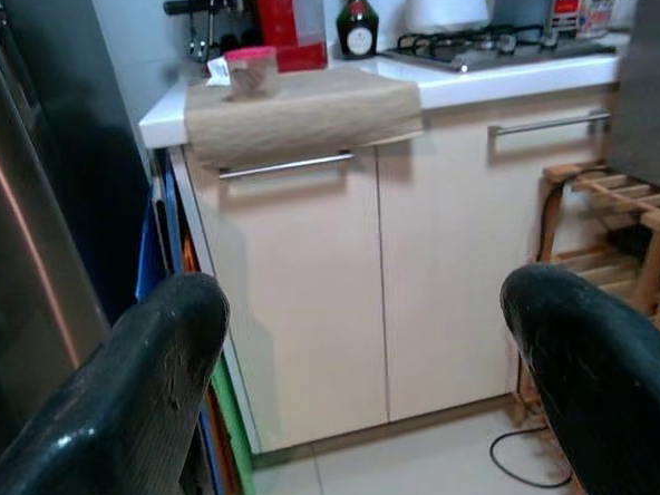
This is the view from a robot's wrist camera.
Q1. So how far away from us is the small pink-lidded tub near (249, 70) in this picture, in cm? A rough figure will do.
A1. Its depth is about 66 centimeters.

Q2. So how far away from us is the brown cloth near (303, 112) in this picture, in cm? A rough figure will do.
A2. Its depth is about 64 centimeters.

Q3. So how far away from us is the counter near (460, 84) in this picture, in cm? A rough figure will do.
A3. Its depth is about 69 centimeters.

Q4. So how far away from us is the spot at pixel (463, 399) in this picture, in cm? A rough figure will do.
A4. Its depth is about 99 centimeters.

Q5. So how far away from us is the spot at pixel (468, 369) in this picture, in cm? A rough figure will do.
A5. Its depth is about 96 centimeters.

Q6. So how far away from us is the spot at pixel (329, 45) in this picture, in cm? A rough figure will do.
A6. Its depth is about 107 centimeters.

